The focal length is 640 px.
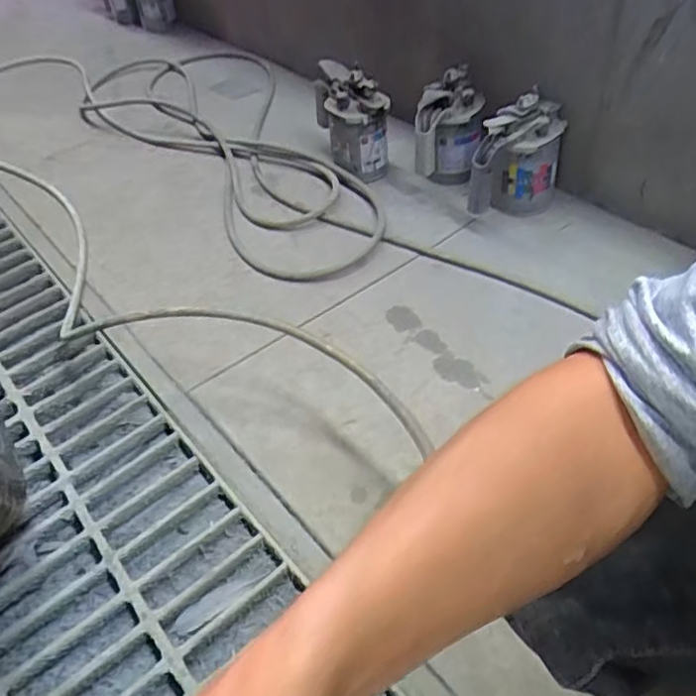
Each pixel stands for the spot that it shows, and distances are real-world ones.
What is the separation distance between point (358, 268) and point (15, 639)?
0.659m

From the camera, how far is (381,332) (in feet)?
3.035

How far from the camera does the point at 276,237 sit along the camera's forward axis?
106.4 centimetres

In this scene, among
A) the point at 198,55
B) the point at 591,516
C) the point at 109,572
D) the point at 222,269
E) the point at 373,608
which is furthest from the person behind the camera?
the point at 198,55

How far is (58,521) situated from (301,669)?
0.641 m

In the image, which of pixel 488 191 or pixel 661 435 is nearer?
pixel 661 435

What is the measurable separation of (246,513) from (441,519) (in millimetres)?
522

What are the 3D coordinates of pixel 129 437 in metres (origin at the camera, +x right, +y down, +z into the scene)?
(-0.288, 0.118, 0.841)

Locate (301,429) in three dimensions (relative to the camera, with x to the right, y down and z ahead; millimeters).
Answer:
(-57, 101, 793)

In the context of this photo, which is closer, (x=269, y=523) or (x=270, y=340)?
(x=269, y=523)

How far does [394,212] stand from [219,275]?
0.312 m

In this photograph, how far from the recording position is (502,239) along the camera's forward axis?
3.441 ft

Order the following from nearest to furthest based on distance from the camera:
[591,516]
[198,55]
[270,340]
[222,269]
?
[591,516] → [270,340] → [222,269] → [198,55]

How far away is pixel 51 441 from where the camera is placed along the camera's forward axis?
33.57 inches

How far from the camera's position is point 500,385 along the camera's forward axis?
33.16 inches

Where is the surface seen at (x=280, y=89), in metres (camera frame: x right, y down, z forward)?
(-0.153, -0.581, 1.438)

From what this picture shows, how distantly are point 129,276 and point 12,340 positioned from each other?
19.9 cm

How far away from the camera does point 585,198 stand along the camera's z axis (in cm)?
104.3

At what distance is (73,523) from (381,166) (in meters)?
0.770

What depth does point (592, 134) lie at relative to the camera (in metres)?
0.978

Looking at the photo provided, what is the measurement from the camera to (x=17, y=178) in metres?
1.284

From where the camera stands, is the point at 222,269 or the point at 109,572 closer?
the point at 109,572

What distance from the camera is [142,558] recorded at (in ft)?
2.419
